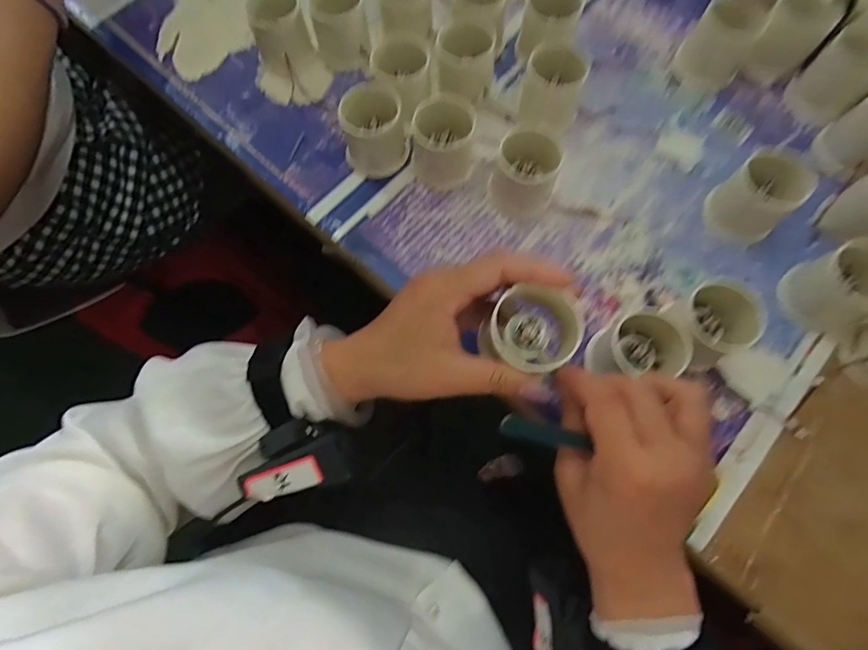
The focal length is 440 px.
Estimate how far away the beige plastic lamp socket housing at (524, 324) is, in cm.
26.8
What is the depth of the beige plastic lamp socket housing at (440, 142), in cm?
37.3
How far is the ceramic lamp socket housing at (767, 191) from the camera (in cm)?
35.2
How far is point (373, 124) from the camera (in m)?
0.358
